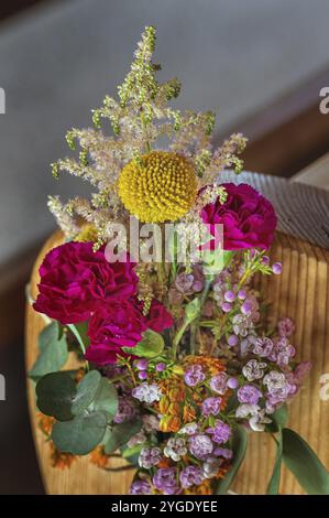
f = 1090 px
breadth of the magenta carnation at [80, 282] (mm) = 45
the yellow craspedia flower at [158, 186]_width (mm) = 36
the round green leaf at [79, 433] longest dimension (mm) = 28
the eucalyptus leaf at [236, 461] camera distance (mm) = 573
